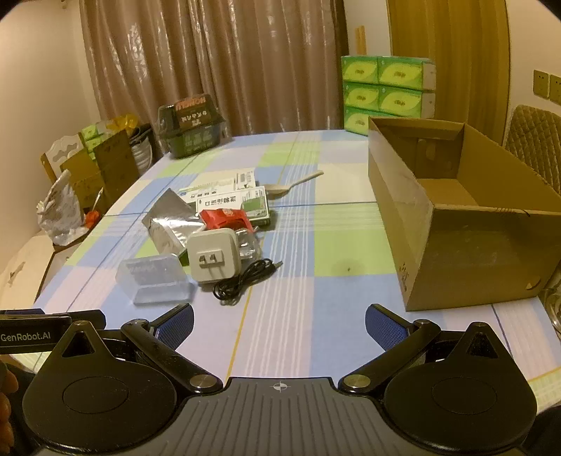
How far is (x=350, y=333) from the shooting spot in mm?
243

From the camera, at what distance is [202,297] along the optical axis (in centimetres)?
30.6

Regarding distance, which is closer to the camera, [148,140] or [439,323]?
[439,323]

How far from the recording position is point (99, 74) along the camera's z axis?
131.3 centimetres

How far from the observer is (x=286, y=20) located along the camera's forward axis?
1129 millimetres

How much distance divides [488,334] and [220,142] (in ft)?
2.797

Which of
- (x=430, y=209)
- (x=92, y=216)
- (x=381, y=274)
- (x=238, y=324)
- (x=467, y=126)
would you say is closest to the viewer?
(x=430, y=209)

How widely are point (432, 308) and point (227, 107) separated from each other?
1.607 metres

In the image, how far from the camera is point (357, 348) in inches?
9.04

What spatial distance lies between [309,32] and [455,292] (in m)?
1.569

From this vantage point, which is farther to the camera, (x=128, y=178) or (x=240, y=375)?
(x=128, y=178)

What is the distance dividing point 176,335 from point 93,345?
47 mm

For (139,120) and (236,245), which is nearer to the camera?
(236,245)

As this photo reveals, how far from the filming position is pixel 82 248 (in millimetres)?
433

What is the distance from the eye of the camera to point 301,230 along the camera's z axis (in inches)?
15.30

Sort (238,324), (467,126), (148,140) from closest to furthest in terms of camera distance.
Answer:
(238,324) < (467,126) < (148,140)

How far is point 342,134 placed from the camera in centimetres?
73.7

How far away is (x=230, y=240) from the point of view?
0.982ft

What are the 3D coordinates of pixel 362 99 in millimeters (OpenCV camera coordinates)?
(238, -406, 646)

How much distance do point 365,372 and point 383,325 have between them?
0.186ft

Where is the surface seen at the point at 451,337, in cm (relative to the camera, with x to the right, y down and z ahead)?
(6.1, 3.4, 7.3)

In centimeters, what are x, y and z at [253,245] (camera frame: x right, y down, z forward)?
(-3.3, 0.4, 34.7)

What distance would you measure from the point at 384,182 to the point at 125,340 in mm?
353
